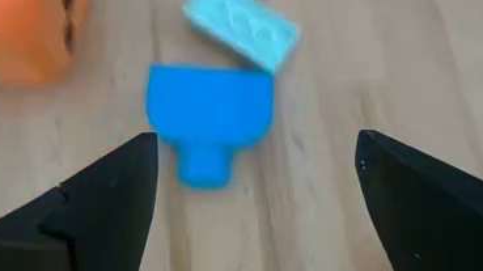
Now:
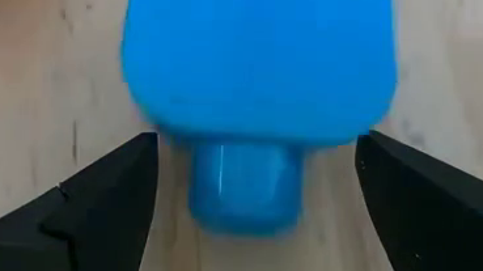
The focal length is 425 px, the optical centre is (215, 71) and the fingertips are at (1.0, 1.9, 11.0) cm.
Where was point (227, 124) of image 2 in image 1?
[195, 139]
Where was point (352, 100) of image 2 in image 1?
[250, 125]
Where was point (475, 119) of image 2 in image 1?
[331, 133]
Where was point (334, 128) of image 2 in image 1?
[241, 139]
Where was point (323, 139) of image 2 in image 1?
[238, 143]
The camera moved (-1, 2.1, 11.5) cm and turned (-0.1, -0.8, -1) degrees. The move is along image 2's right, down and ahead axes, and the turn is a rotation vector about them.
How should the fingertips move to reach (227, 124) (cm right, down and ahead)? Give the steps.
Match in image 1: (195, 139)
Lens distortion: small
With the camera's turn undone = (195, 139) rotated by (0.1, 0.8, 1) degrees = (200, 138)
Disparity in x = 200 - 227 = -27 px
Pixels from centre = 200 - 215 = -15 px
Depth = (focal length × move right - pixels from centre × move ahead) / disparity = (425 × (-1) - (-15) × 11.5) / (-27) = (-425 - (-172.5)) / (-27) = -252.5 / (-27) = 9.4 cm
Right of the camera = (x - centre x) × depth / focal length = (227 - 215) × 9.4 / 425 = 0.3 cm
Down from the camera = (y - centre y) × depth / focal length = (124 - 71) × 9.4 / 425 = 1.2 cm
From the fingertips = (right, down, depth) - fingertips = (0.3, 1.2, 9.4) - (1.0, 1.9, 11.0) = (-0.7, -0.7, -1.6) cm
Between the fingers? maybe
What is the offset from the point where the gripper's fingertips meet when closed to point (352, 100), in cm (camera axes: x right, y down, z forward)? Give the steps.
Match in image 1: (250, 125)
Lens distortion: small
With the camera's turn undone = (250, 125) rotated by (0.1, 0.8, 1) degrees = (255, 125)
Disparity in x = 255 - 352 = -97 px
Pixels from centre = 255 - 215 = 40 px
Depth = (focal length × move right - pixels from centre × move ahead) / disparity = (425 × (-1) - 40 × 11.5) / (-97) = (-425 - 460) / (-97) = -885 / (-97) = 9.1 cm
Right of the camera = (x - centre x) × depth / focal length = (352 - 215) × 9.1 / 425 = 2.9 cm
Down from the camera = (y - centre y) × depth / focal length = (100 - 71) × 9.1 / 425 = 0.6 cm
From the fingertips = (right, down, depth) - fingertips = (2.9, 0.6, 9.1) - (1.0, 1.9, 11.0) = (1.9, -1.3, -1.9) cm
Between the fingers? no
